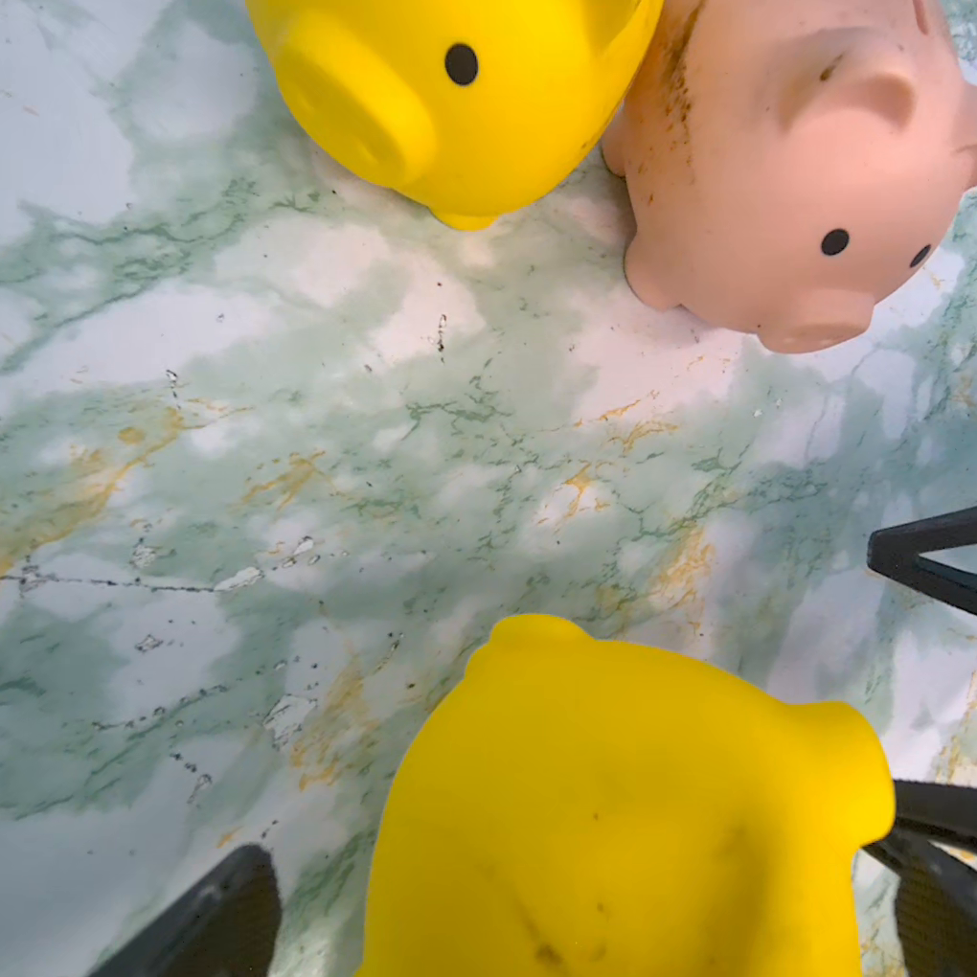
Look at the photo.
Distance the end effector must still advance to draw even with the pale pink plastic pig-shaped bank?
The forward distance from the fingertips along the approach axis to the pale pink plastic pig-shaped bank is 12.6cm.
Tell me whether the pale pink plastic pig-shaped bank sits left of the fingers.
No
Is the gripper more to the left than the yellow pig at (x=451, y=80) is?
No
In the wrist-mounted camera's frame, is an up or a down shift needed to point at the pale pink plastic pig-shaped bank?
In the camera picture, the jaws need to travel toward the pale pink plastic pig-shaped bank by going up.
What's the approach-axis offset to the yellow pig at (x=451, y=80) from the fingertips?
The forward distance from the fingertips along the approach axis to the yellow pig at (x=451, y=80) is 10.4cm.
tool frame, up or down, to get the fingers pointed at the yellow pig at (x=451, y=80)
To aim directly at the yellow pig at (x=451, y=80), the end effector must shift, in its own frame, up.
